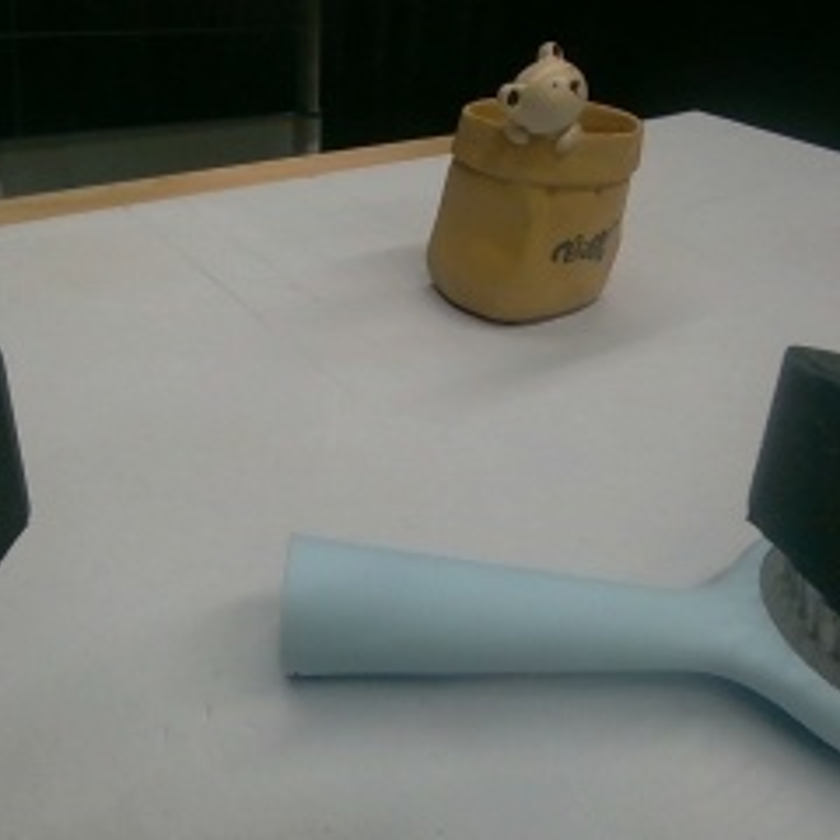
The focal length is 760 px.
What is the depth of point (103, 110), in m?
1.66
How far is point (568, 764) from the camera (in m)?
0.16
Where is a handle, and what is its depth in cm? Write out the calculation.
Location: (393, 610)
Endpoints: (285, 605), (729, 605)
Size in pixels = 729 − 285 = 444 px
Actual size ≈ 10.2 cm
Depth = focal length × actual size ÷ size in pixels = 760 × 10.2 ÷ 444 = 17.5 cm
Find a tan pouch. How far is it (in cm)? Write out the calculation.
Location: (526, 229)
Endpoints: (445, 189), (619, 229)
Size in pixels = √((619 − 445)² + (229 − 189)²) = 179 px
Actual size ≈ 7.5 cm
Depth = focal length × actual size ÷ size in pixels = 760 × 7.5 ÷ 179 = 31.8 cm
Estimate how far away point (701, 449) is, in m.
0.26
